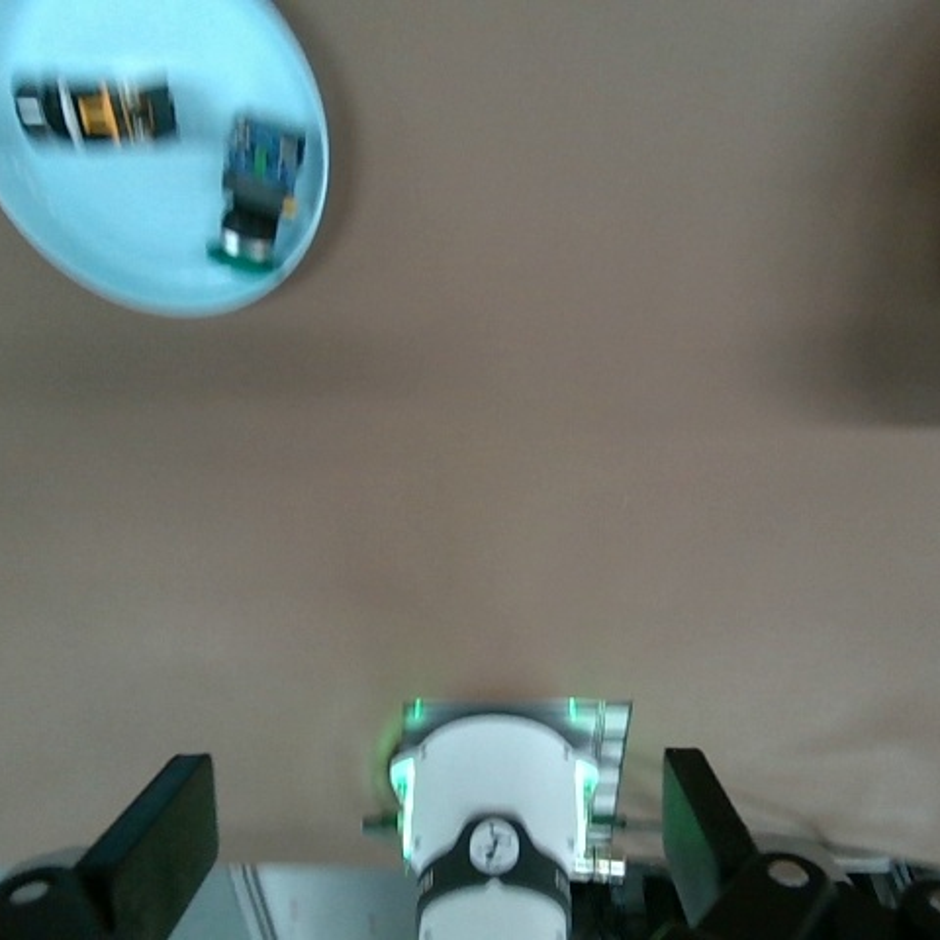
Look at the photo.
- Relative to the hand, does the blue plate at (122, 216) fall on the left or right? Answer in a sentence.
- With the gripper as reference, the blue plate at (122, 216) sits to the left.
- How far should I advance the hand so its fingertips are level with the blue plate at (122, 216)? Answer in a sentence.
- The along-axis distance from the fingertips to the blue plate at (122, 216) works out to 28 centimetres.
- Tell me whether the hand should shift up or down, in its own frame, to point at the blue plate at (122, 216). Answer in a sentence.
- To aim directly at the blue plate at (122, 216), the end effector must shift, in its own frame, up.
